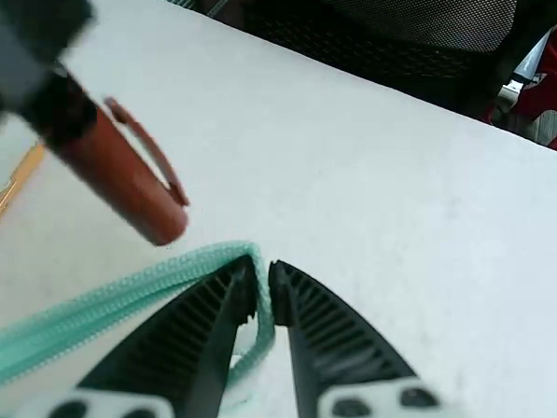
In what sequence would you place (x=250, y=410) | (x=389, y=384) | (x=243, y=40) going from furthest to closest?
(x=243, y=40) → (x=250, y=410) → (x=389, y=384)

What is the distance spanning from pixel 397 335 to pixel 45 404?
25.2cm

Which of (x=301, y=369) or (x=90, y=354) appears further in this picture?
(x=90, y=354)

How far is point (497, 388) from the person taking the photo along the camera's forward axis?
0.922ft

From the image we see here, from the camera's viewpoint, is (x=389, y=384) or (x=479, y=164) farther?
(x=479, y=164)

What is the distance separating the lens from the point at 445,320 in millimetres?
296

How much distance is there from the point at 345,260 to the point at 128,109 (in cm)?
20.8

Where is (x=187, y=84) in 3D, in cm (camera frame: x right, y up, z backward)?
(-7.6, 10.4, -35.4)

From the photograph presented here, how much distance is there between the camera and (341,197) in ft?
1.069

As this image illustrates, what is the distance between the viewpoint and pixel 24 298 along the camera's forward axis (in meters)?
0.279

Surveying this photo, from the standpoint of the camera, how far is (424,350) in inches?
11.31

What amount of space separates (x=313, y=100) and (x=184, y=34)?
128 mm

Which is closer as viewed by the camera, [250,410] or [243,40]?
[250,410]

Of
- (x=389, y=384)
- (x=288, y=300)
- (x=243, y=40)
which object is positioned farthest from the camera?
(x=243, y=40)

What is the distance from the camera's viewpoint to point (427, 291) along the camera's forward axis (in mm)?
303

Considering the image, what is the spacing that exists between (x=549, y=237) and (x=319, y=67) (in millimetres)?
233

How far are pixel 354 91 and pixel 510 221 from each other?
0.165 m

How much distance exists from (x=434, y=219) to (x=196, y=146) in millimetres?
194

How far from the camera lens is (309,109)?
0.354m

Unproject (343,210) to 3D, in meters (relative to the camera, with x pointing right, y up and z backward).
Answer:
(0.050, -0.001, -0.322)

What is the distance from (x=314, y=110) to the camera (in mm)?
354

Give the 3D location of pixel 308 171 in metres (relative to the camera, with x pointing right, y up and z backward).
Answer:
(0.024, 0.030, -0.332)

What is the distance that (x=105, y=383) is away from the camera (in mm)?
86
